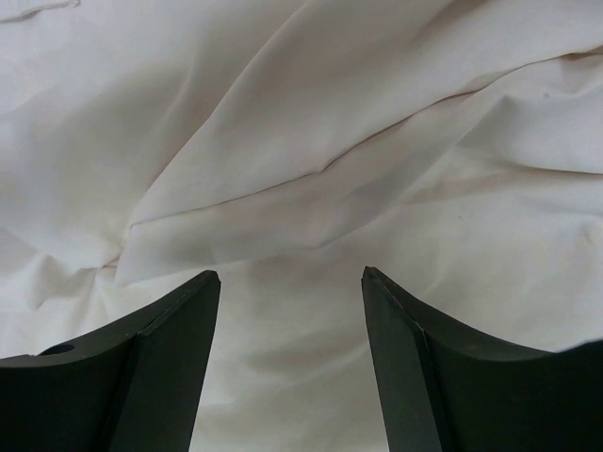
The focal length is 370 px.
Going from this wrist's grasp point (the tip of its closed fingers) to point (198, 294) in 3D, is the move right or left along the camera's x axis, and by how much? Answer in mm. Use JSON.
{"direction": "left", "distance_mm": 28}

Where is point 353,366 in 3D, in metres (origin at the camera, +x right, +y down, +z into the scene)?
(0.026, 0.070, 0.188)

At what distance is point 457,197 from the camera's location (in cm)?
16.3

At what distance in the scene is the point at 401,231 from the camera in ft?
0.570

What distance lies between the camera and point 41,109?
0.181m

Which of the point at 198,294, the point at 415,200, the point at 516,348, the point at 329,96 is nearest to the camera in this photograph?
the point at 516,348

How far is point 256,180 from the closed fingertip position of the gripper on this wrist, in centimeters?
4.2

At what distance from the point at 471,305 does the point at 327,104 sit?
0.114m

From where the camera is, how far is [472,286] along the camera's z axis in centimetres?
17.3

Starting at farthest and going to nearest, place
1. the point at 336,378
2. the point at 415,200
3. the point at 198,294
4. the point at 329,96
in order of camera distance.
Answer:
the point at 336,378 → the point at 415,200 → the point at 329,96 → the point at 198,294

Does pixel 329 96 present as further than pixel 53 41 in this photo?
No

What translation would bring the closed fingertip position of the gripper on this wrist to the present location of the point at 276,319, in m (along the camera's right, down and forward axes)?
(-0.009, 0.029, 0.046)

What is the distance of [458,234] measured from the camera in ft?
0.549

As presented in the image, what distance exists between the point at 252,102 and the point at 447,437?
4.91 inches

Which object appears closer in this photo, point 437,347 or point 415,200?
point 437,347

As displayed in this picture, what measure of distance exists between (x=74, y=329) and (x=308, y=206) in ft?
0.605

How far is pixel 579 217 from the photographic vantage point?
0.150 m

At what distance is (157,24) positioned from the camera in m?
0.174

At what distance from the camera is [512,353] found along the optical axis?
2.53 inches

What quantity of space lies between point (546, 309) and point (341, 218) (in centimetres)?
10.2

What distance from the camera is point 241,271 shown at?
0.634 ft

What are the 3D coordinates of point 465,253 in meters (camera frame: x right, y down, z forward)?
(0.074, 0.011, 0.169)

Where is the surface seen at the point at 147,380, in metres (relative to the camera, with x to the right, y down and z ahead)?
(-0.034, 0.033, 0.081)

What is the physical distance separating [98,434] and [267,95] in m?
0.120

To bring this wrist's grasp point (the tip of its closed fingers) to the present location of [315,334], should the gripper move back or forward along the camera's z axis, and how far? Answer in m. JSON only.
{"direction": "forward", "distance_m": 0.043}

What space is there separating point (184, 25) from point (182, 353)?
0.145 m

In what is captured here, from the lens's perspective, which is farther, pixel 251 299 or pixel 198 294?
pixel 251 299
